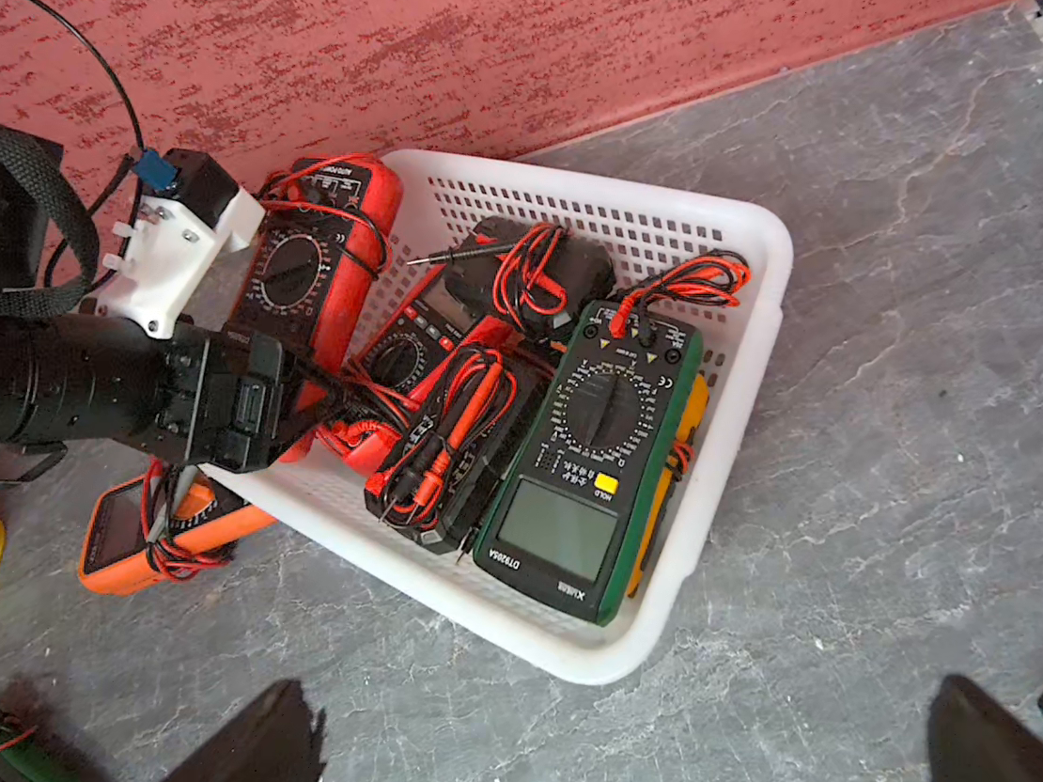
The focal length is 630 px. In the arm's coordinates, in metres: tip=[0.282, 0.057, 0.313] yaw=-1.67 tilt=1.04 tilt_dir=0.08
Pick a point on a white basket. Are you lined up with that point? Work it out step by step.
White basket: at (655, 226)
Where the gripper would land, going straight down: (779, 763)
Gap right in the image ≈ -0.036 m
Gap up in the image ≈ 0.283 m
Image right, in the arm's axes = (cos(yaw), sin(yaw)) = (cos(-1.67), sin(-1.67)) = (-0.099, -0.995)
Image up, in the arm's axes = (-sin(yaw), cos(yaw)) = (0.995, -0.099)
Move = gap right × image right + gap up × image up = -0.036 × (-0.099, -0.995) + 0.283 × (0.995, -0.099) = (0.285, 0.008) m
Goal = tip + move = (0.282, 0.057) + (0.285, 0.008) = (0.567, 0.065) m
Distance to move = √(0.285² + 0.008²) = 0.285 m
Lined up (within 0.02 m)? 0.285 ≥ 0.02, so no
